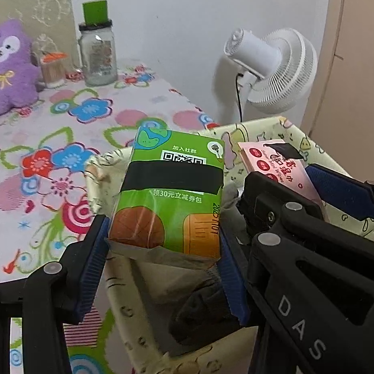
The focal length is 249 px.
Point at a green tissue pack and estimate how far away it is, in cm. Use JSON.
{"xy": [173, 199], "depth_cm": 11.2}
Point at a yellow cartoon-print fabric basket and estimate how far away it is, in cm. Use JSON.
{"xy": [125, 316], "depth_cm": 9.7}
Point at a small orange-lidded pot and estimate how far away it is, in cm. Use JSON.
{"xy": [53, 70], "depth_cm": 50.7}
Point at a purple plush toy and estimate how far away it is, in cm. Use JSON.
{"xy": [6, 66], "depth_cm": 41.8}
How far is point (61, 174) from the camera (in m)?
0.310
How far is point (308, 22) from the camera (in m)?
0.831
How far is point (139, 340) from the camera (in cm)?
8.8
